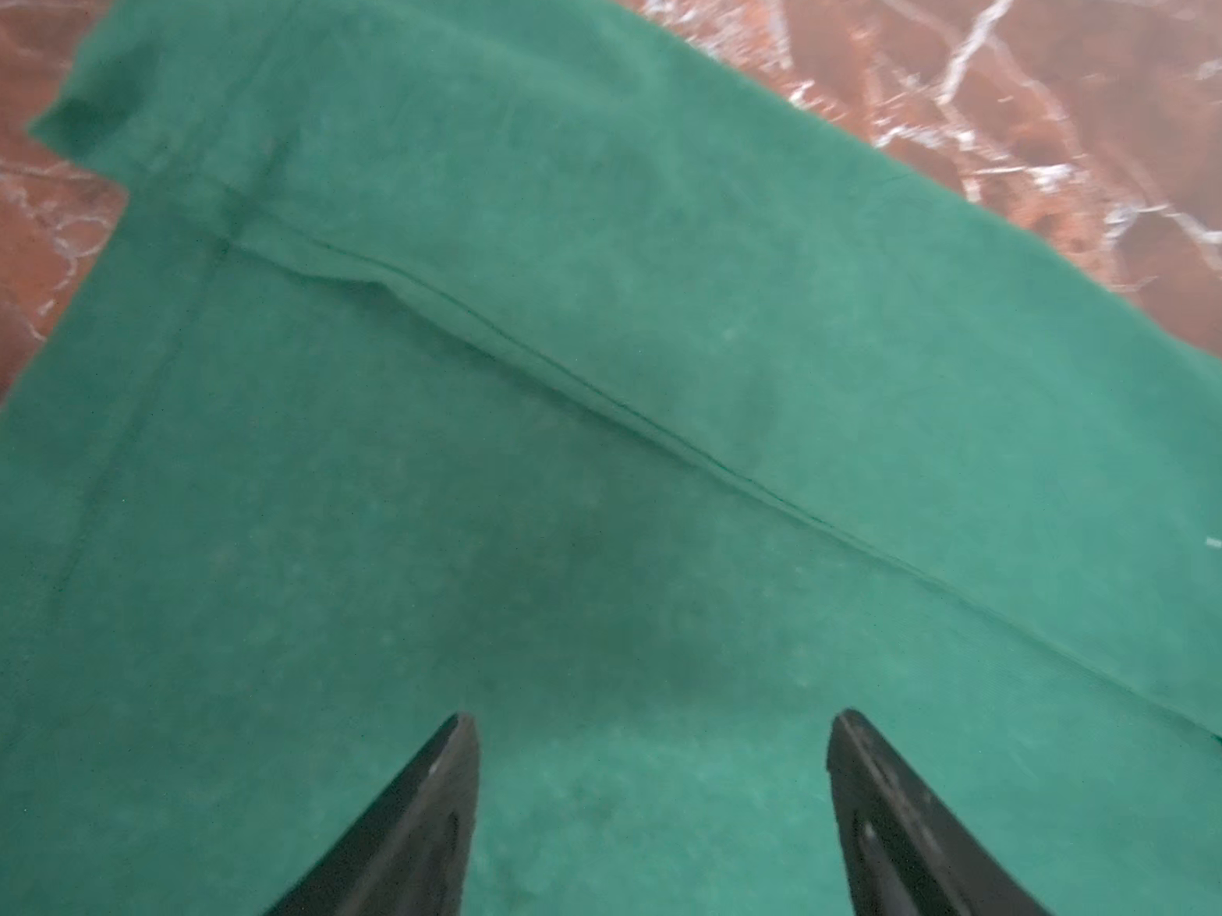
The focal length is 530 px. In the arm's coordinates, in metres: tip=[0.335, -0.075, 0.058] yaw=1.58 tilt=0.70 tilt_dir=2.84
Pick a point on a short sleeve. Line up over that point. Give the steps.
Short sleeve: pixel (72, 118)
Spot straight below the gripper: (604, 685)
Offset right in the picture ≈ -0.136 m
Offset up in the picture ≈ 0.132 m
Picture right, in the arm's axes = (cos(yaw), sin(yaw)) = (cos(1.58), sin(1.58)) = (-0.009, 1.000)
Picture up, in the arm's axes = (-sin(yaw), cos(yaw)) = (-1.000, -0.009)
Move = offset right * picture right + offset up * picture up = -0.136 * (-0.009, 1.000) + 0.132 * (-1.000, -0.009) = (-0.131, -0.137) m
Goal = tip + move = (0.335, -0.075) + (-0.131, -0.137) = (0.204, -0.212) m
Length of the move = sqrt((-0.131)^2 + (-0.137)^2) = 0.190 m
Lined up to begin with (within 0.02 m)? 0.190 >= 0.02, so no
